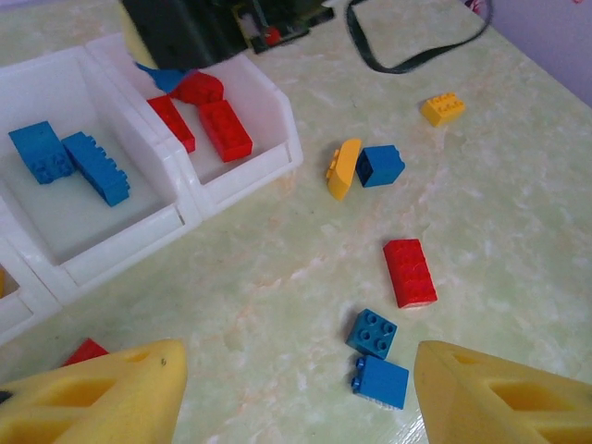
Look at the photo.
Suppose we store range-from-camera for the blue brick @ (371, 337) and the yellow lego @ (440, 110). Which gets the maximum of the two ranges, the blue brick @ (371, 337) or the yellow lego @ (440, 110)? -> the yellow lego
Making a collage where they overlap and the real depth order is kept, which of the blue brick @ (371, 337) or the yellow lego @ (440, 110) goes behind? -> the yellow lego
